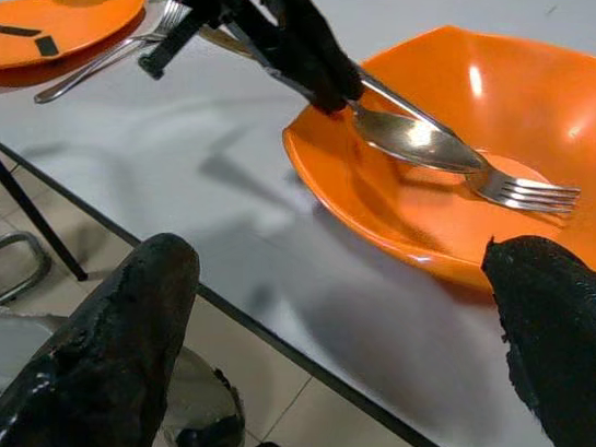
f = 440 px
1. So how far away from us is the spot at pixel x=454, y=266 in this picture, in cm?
15.5
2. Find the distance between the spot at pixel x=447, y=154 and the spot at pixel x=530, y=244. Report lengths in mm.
150
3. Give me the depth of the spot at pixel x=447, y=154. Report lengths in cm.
22.7
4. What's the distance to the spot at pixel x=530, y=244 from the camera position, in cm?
8.6
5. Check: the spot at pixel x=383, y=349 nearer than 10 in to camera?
yes
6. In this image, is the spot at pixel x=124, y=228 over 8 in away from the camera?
yes
